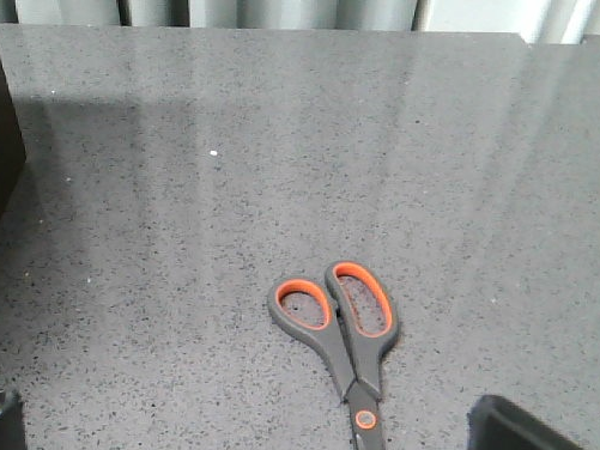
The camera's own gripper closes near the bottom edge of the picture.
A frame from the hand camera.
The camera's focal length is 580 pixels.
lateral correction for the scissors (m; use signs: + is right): +0.058
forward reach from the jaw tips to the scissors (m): 0.205
